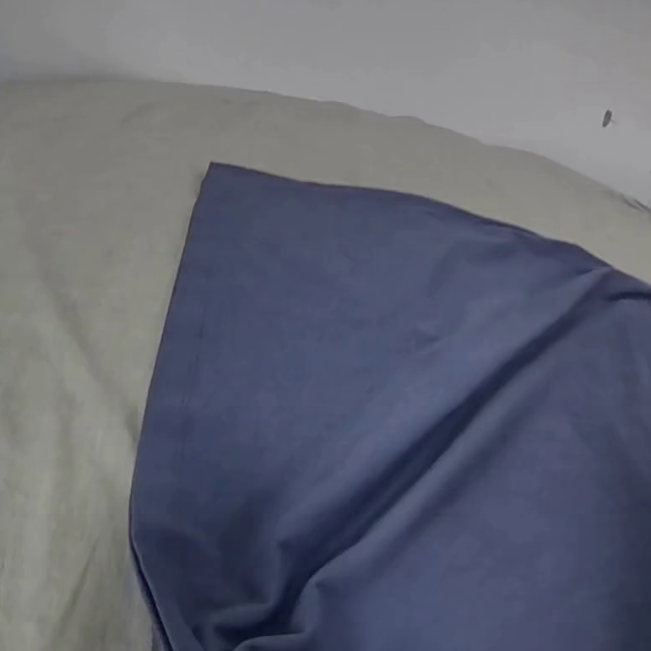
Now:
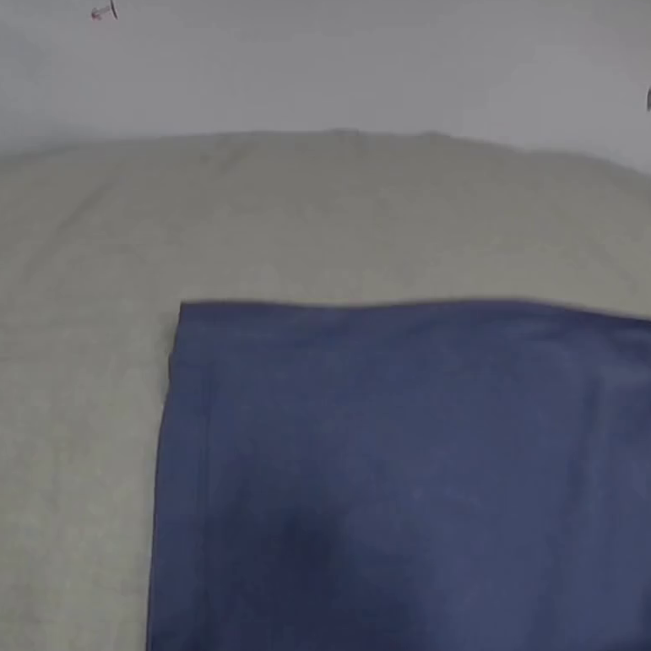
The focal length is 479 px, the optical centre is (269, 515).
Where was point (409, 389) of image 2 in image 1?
[336, 215]
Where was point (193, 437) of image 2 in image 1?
[213, 210]
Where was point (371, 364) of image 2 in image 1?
[317, 203]
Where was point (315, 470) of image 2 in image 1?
[277, 230]
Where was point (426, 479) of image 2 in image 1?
[337, 243]
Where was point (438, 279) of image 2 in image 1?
[371, 183]
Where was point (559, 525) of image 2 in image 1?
[411, 273]
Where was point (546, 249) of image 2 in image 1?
[459, 187]
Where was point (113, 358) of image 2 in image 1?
[166, 180]
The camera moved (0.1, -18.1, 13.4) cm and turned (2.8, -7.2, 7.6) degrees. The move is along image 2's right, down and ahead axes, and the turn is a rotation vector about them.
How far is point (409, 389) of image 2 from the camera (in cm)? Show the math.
In image 1: (336, 215)
Lens distortion: too large to triangulate
Estimated depth ~ 21.6 cm
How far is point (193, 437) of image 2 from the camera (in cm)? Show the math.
In image 1: (213, 210)
Lens distortion: too large to triangulate
Estimated depth ~ 20.3 cm
